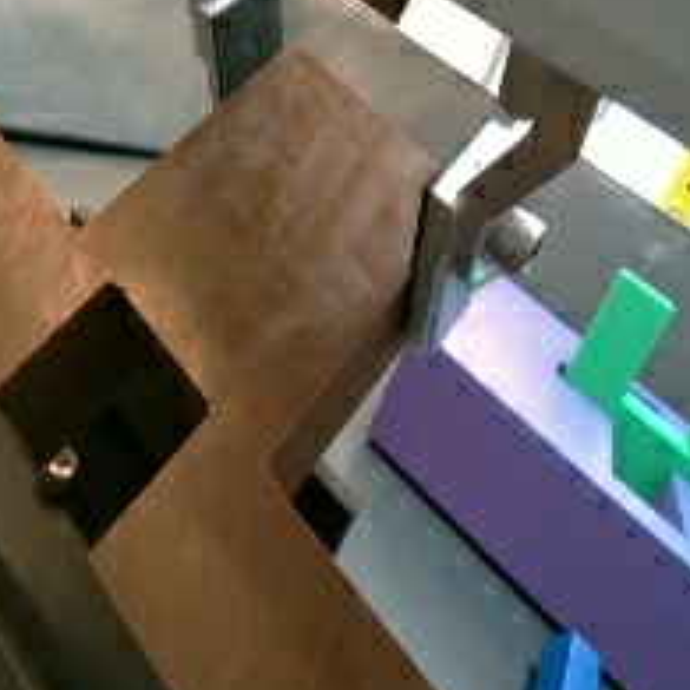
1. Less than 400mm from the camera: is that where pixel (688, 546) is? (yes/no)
Yes.
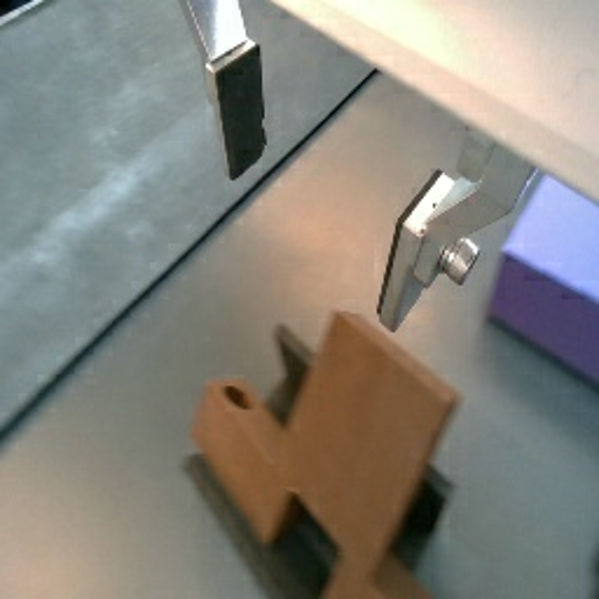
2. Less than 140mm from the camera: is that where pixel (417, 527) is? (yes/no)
No.
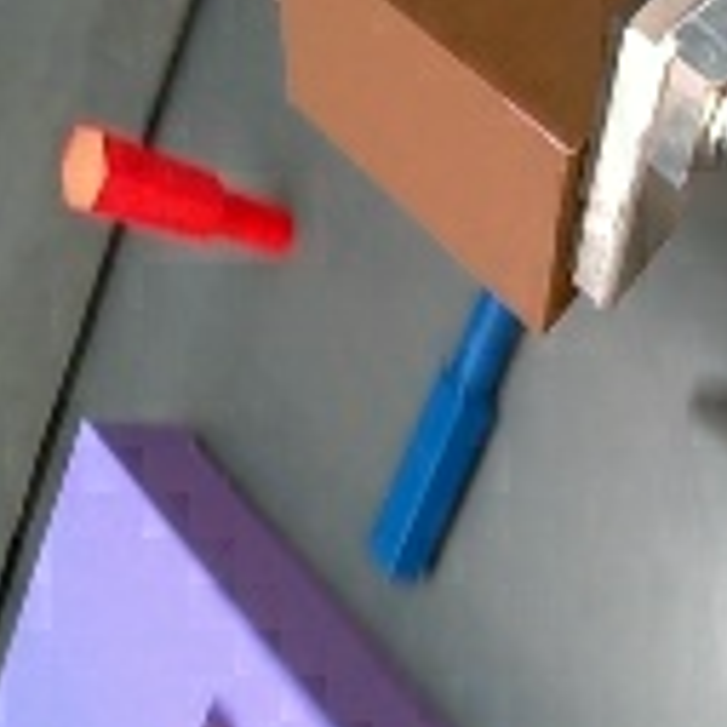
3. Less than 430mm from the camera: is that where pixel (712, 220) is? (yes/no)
Yes.
